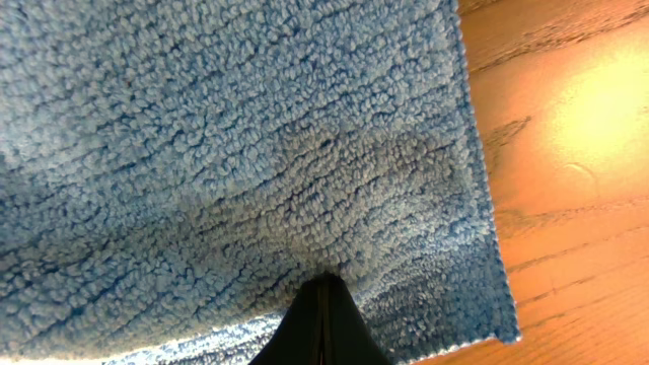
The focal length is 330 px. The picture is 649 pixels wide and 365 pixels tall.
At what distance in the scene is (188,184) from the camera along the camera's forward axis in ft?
0.230

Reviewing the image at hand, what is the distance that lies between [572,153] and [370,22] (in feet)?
0.258

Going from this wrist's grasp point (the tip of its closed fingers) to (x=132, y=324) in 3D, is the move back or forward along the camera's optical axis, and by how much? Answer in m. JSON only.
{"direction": "back", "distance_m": 0.017}

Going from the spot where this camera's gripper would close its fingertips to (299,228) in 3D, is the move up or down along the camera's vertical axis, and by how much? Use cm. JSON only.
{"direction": "up", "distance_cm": 2.3}

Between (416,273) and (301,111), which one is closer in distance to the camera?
(301,111)

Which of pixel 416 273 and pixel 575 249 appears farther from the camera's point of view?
pixel 575 249

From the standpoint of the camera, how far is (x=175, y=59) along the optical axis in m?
0.061

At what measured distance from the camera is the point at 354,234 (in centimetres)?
8.4

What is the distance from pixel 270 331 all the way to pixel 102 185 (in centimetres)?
5.7

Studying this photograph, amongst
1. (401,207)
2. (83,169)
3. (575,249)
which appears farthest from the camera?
(575,249)

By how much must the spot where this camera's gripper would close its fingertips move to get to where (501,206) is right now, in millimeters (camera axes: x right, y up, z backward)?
(56, 27, -6)

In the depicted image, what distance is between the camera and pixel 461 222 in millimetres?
89

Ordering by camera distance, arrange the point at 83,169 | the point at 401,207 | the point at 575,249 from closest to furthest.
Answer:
1. the point at 83,169
2. the point at 401,207
3. the point at 575,249

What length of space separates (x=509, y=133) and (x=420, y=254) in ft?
0.138

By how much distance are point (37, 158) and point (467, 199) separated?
9.7 cm

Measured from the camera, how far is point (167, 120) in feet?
0.211

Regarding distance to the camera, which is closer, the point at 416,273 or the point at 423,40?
the point at 423,40

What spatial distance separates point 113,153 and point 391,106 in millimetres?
59

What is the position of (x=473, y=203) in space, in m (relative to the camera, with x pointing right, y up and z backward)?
(0.041, -0.006, -0.088)

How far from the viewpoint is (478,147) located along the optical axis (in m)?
0.082

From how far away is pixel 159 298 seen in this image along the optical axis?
0.256 ft

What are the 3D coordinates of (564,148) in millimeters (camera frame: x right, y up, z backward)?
(73, 10, -98)

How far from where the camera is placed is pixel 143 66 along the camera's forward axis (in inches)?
2.38

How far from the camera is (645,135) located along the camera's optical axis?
4.09 inches

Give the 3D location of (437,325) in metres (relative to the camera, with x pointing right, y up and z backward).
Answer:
(0.033, -0.042, -0.094)

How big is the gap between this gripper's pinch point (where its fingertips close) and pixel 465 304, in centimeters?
4.2

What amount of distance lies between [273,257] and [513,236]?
0.262 ft
